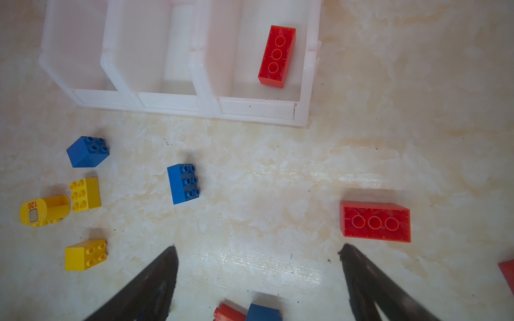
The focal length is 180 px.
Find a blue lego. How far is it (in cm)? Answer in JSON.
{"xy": [88, 151], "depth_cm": 27.9}
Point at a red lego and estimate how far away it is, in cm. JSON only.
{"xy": [281, 38], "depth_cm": 22.3}
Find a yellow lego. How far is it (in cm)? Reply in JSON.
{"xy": [84, 254], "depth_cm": 26.9}
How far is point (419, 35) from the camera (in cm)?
21.1
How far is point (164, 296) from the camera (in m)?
0.08
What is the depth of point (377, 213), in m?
0.20
